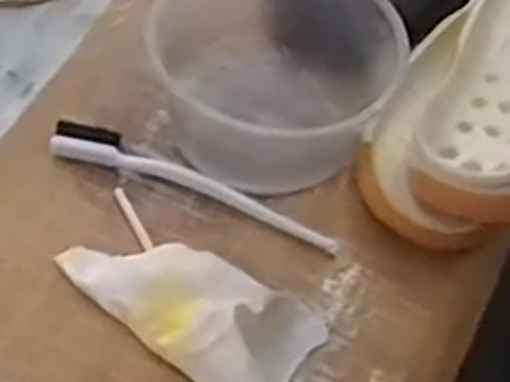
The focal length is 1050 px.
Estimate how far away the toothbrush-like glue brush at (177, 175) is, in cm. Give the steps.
Opposite edges: (50, 138), (340, 244)
Physical span across the line of sight: about 17.1 cm
Span in pixels = sqrt((340 - 50)^2 + (244 - 138)^2) = 309 px
Depth = focal length * physical span / span in pixels = 1050 * 17.1 / 309 = 58.1 cm
